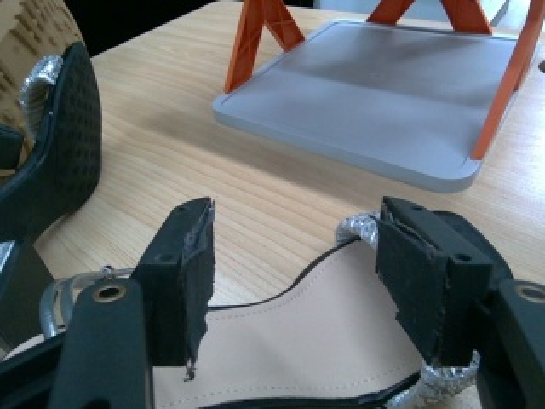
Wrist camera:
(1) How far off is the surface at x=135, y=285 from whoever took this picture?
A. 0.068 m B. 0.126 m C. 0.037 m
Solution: A. 0.068 m
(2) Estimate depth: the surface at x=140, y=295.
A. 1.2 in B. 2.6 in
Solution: B. 2.6 in
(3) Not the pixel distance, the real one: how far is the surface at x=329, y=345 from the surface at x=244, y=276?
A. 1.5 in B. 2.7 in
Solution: B. 2.7 in
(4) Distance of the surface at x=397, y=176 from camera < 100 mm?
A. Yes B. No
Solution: B. No
